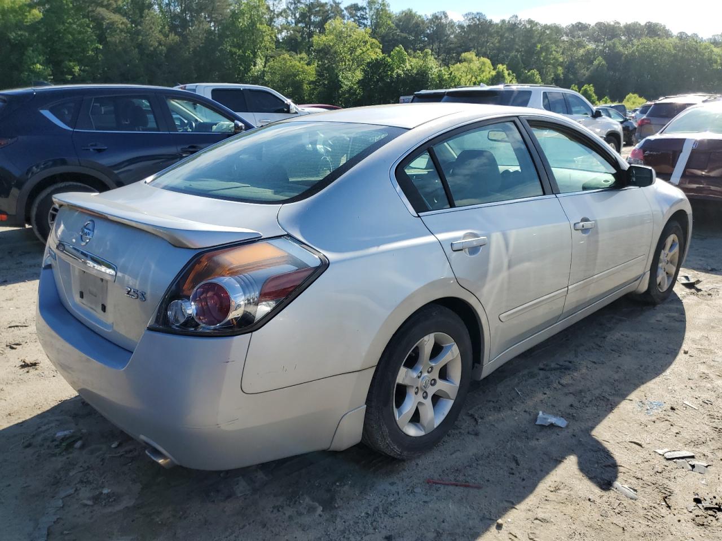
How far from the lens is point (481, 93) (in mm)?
9898

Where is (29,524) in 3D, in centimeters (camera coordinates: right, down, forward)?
(-129, 99, 233)

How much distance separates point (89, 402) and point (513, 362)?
2483mm

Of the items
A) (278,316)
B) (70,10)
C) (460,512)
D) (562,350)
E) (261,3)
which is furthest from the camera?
(261,3)

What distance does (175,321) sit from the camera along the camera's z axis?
6.68 feet

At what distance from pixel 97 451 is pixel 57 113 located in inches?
179

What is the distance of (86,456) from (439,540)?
165 centimetres

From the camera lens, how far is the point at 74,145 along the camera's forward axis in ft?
20.1

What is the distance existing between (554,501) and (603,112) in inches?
588

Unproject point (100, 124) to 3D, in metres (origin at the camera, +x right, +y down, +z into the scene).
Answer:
(-2.78, -1.56, 6.39)

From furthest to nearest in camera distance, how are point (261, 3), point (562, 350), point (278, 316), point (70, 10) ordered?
1. point (261, 3)
2. point (70, 10)
3. point (562, 350)
4. point (278, 316)

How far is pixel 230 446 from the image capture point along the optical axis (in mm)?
2092

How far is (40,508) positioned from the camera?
242 cm

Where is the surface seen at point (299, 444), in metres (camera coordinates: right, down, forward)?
(-0.23, 0.66, 2.26)

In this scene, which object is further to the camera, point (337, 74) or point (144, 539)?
point (337, 74)

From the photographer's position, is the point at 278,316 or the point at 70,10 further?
the point at 70,10

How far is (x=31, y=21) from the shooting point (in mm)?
48344

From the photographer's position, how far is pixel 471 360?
114 inches

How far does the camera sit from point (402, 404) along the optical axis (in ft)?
8.53

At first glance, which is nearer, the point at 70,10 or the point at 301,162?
the point at 301,162

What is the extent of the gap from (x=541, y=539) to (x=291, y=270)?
140 centimetres

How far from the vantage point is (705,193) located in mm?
7074

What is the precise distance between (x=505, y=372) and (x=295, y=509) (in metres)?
1.72
